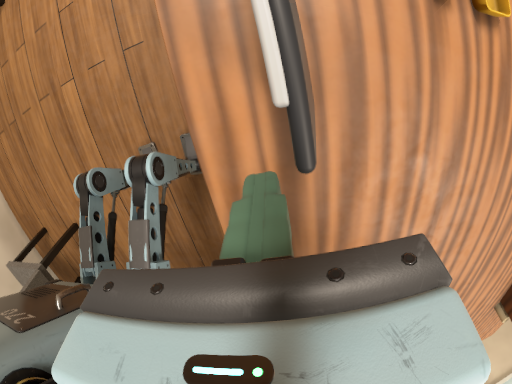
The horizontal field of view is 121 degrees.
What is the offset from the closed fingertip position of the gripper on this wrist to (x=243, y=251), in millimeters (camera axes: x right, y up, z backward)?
(-9, -26, 63)

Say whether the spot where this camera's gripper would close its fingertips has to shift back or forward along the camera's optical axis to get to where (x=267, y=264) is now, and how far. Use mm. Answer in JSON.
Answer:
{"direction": "back", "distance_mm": 88}

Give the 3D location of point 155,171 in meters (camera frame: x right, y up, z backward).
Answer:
(-0.266, 0.054, -0.601)

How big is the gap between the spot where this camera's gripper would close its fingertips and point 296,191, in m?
0.138

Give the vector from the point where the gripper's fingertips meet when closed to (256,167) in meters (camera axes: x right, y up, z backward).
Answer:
(-0.004, 0.024, -0.118)

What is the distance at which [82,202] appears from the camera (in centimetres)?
61.6

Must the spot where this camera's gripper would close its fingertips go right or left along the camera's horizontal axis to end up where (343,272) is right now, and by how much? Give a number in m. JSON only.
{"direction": "right", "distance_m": 0.017}

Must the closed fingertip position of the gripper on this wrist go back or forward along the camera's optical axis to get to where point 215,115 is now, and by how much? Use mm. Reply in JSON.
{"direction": "forward", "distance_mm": 89}

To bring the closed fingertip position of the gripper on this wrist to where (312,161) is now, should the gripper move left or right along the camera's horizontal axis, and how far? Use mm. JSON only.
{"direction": "right", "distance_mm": 21}

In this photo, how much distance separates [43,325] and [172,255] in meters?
1.227

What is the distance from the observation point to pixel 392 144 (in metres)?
0.246

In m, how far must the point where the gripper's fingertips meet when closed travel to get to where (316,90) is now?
0.134

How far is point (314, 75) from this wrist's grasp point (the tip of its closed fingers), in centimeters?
13.9

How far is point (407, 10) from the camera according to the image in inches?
6.56

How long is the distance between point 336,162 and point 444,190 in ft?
0.589

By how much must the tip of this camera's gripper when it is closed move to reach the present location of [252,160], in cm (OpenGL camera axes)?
(-0.9, 3.1, -11.4)

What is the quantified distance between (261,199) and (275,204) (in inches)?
0.41

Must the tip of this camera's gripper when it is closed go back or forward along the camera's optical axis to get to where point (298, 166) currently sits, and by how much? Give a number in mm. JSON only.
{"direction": "back", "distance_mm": 44}

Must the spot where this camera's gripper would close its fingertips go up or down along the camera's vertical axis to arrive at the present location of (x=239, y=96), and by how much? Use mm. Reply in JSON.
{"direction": "up", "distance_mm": 93}

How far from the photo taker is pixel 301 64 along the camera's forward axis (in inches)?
3.40
